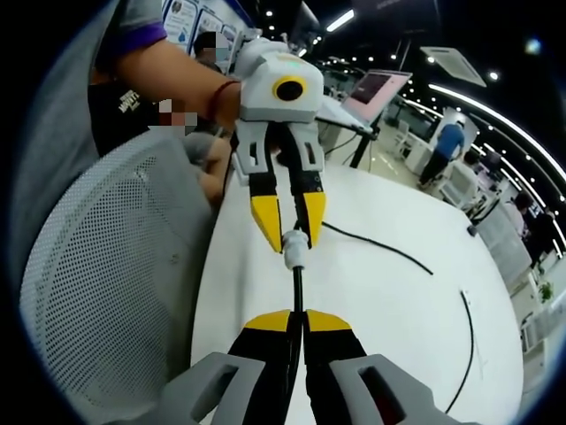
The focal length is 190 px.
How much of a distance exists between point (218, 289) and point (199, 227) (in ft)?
0.359

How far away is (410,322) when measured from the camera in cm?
24.3

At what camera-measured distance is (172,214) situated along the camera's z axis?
218 mm

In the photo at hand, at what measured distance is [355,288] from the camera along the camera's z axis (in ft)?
0.903

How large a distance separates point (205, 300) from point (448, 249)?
0.657m

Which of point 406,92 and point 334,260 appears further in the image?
point 406,92

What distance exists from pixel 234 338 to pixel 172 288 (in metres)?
0.100

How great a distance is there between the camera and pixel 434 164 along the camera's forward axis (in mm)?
2472

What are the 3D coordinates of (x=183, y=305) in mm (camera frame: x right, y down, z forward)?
(-141, 111, 198)

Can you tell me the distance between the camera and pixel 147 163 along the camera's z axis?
0.170 m

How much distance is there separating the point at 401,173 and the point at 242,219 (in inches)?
144.15

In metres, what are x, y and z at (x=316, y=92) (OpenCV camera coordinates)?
(0.022, -0.112, 0.134)

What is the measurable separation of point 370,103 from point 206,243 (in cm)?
62.8

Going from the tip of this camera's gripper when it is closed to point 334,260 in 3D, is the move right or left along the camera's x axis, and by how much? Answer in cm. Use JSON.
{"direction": "right", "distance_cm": 6.9}

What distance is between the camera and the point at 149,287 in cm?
15.4

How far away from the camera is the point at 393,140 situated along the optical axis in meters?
3.993

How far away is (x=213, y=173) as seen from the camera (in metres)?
0.915

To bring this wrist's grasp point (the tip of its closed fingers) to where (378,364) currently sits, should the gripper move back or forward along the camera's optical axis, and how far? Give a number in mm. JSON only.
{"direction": "back", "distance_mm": 79}

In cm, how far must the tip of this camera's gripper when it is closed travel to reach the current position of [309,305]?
12.7

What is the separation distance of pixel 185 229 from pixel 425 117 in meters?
6.437

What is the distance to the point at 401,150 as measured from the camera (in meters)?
3.537

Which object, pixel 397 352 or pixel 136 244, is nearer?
pixel 136 244

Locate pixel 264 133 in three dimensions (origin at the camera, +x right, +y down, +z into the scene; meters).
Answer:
(-0.024, -0.079, 0.155)

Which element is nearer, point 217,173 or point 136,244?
point 136,244

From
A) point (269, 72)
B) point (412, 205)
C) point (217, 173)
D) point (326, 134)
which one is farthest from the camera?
point (326, 134)

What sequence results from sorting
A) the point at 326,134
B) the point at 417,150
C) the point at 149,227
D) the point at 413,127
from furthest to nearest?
the point at 413,127 > the point at 417,150 > the point at 326,134 > the point at 149,227

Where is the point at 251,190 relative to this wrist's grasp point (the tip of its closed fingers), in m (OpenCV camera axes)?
(-0.034, -0.085, 0.015)
